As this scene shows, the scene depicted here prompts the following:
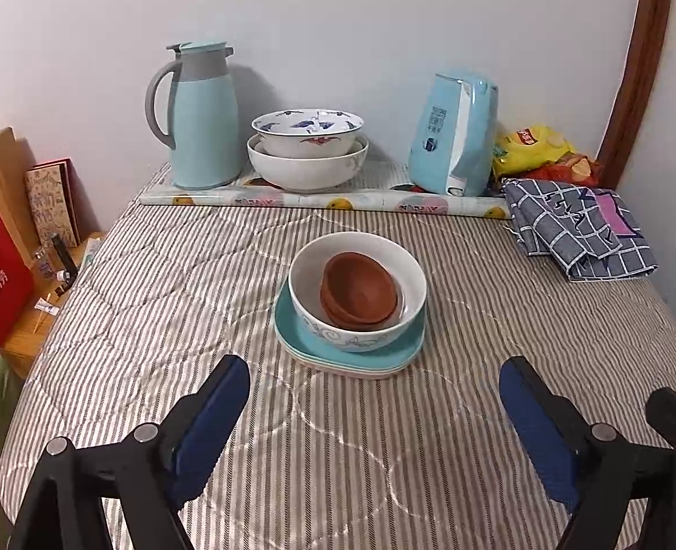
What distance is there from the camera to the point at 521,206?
0.465 meters

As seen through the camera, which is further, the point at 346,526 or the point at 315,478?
the point at 315,478

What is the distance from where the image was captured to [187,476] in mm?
69

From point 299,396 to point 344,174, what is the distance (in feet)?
1.069

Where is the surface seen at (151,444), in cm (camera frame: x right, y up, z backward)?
(-4.7, -4.2, -7.1)

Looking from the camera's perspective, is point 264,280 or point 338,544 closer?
point 338,544

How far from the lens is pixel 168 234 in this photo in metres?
0.460

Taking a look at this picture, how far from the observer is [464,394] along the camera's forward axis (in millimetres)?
303

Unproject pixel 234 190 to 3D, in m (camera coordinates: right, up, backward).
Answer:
(-0.159, 0.125, -0.506)

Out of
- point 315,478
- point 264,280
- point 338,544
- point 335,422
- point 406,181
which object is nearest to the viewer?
point 338,544

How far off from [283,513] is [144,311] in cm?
26.3

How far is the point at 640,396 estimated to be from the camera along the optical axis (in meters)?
0.277

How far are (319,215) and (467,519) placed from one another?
0.423 meters

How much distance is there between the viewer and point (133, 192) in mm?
693

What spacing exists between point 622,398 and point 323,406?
1.076 ft

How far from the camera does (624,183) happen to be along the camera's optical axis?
0.595 m

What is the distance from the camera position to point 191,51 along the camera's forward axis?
1.338 ft

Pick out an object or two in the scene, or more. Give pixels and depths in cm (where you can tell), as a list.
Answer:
- blue kettle (452,136): 48.3 cm
- striped table (381,468): 25.2 cm
- white bowl (358,331)
- light blue jug (203,119): 47.5 cm
- folded checked cloth (578,233)
